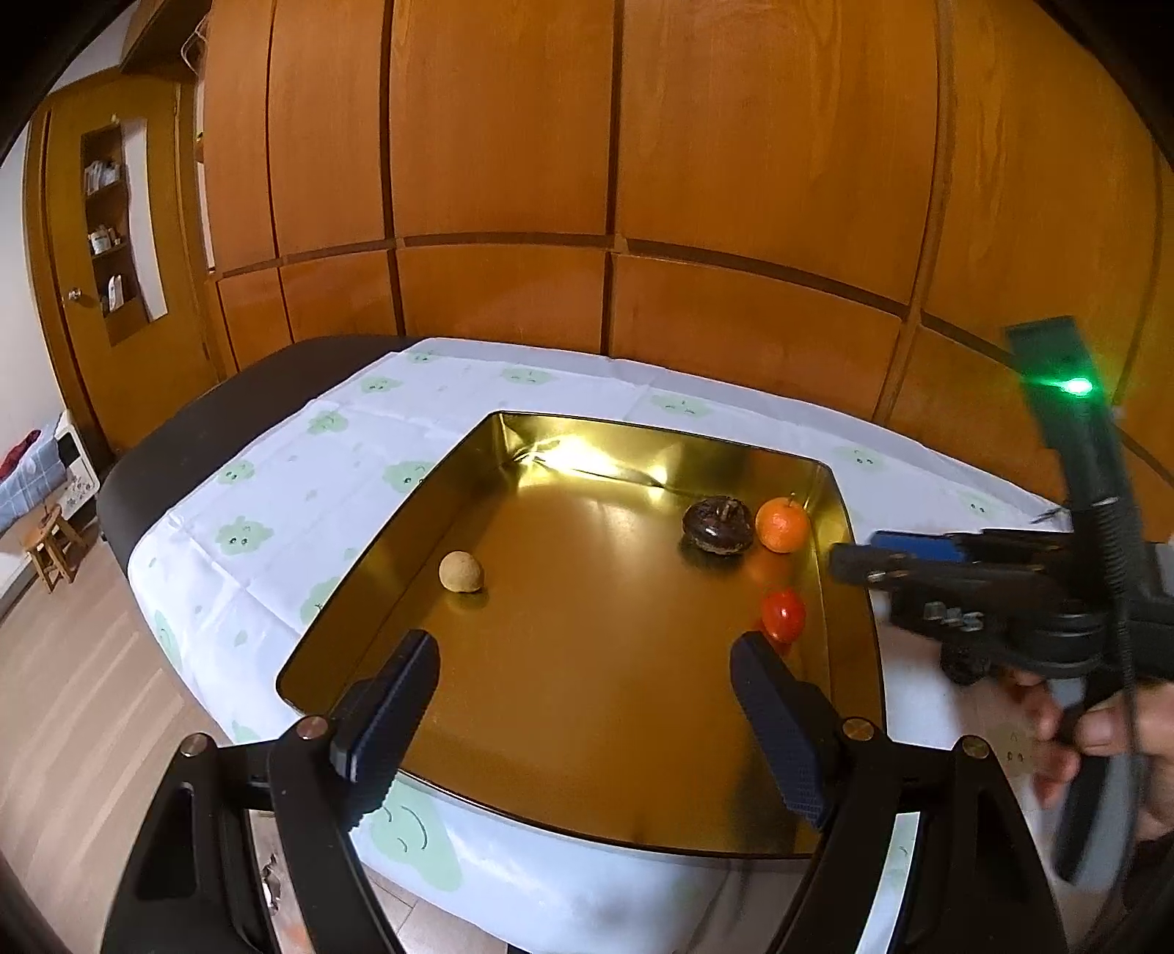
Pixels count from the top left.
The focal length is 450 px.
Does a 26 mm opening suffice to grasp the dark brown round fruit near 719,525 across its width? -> no
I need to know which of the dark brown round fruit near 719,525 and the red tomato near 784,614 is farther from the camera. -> dark brown round fruit
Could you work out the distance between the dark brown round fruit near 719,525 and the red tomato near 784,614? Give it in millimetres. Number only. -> 77
